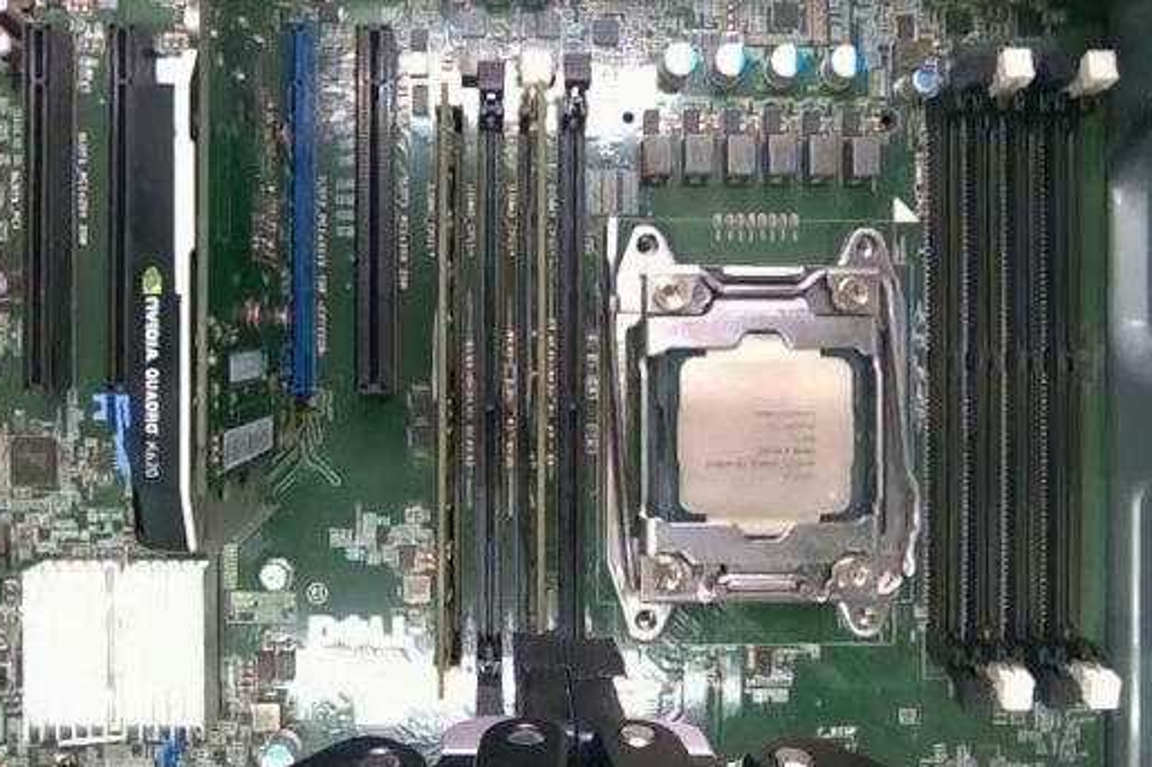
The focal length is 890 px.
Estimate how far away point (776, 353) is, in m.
0.219
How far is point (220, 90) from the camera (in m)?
0.159
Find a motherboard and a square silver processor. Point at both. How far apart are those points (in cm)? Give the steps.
Motherboard: pixel (563, 223), depth ≈ 22.3 cm
Square silver processor: pixel (763, 485), depth ≈ 21.8 cm
Offset in the image plane ≈ 8.1 cm
Depth offset = 22.3 - 21.8 = 0.5 cm
Total distance = sqrt(offset in the image plane^2 + depth offset^2) = sqrt(8.1^2 + 0.5^2) = 8.1 cm
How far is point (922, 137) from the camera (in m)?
0.226
